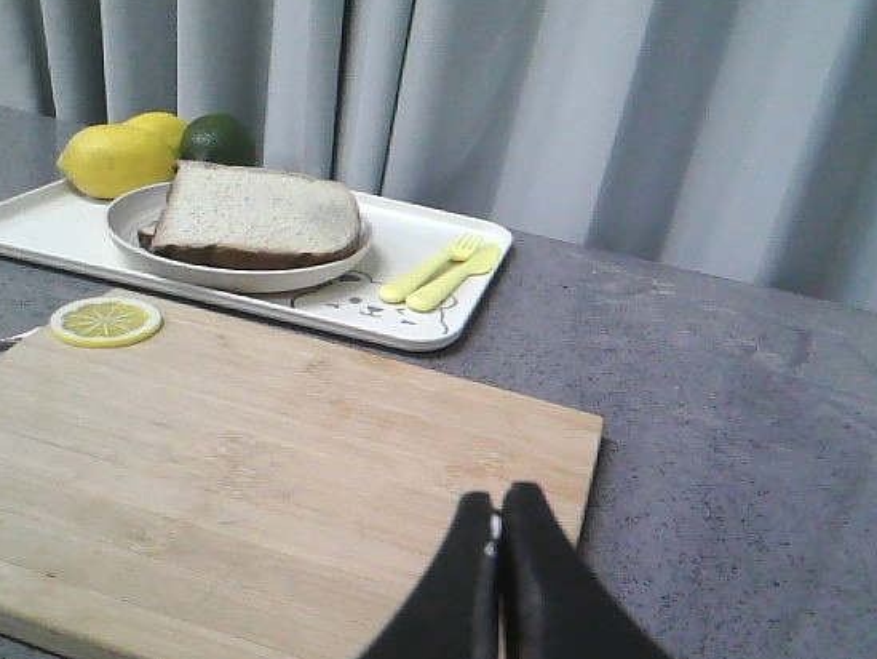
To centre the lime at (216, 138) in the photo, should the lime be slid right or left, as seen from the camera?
Right.
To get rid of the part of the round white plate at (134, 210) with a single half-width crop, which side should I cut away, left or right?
Left.
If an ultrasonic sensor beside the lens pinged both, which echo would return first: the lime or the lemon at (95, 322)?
The lemon.
